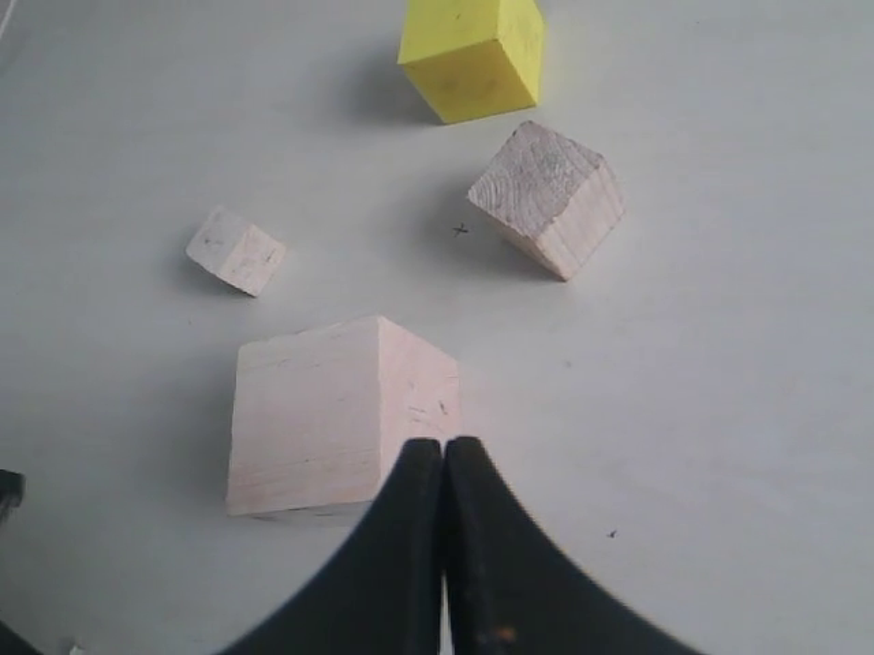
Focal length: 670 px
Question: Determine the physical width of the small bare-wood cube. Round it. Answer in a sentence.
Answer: The small bare-wood cube is roughly 2 inches across.

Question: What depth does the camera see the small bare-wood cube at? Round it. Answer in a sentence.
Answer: Along the camera's viewing axis, the small bare-wood cube is 16 inches out.

